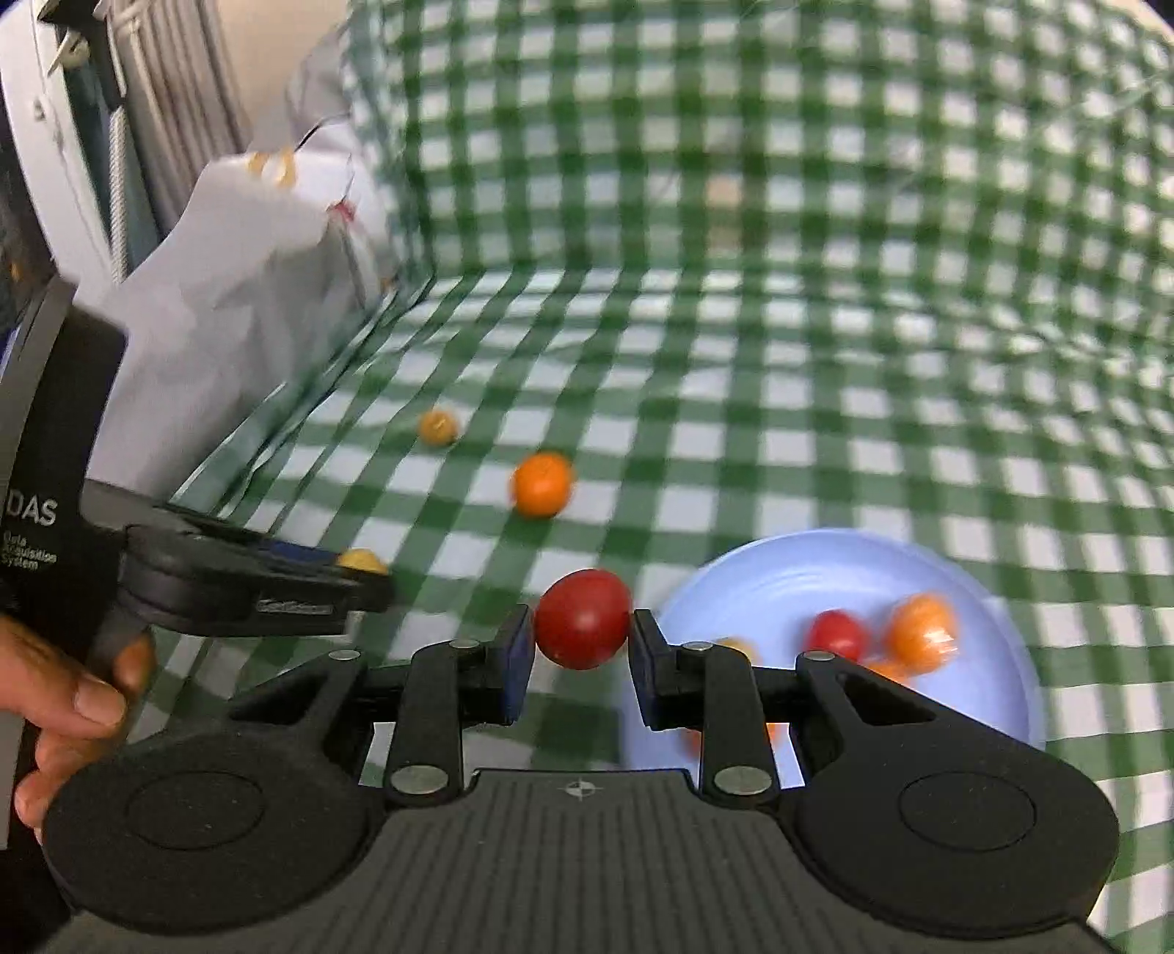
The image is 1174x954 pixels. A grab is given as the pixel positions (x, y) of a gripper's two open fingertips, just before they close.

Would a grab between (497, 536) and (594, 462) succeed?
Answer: Yes

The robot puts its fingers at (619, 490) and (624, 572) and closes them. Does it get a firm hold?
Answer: No

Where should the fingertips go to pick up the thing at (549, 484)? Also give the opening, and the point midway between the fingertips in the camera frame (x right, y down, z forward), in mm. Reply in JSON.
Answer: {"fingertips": [[498, 511], [590, 481]], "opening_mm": 59, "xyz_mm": [-22, 3, 337]}

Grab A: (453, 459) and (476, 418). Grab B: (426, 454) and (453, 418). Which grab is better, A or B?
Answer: B

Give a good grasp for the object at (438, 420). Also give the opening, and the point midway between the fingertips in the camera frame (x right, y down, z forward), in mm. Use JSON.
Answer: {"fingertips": [[410, 436], [473, 429]], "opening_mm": 47, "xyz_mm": [-100, -42, 385]}

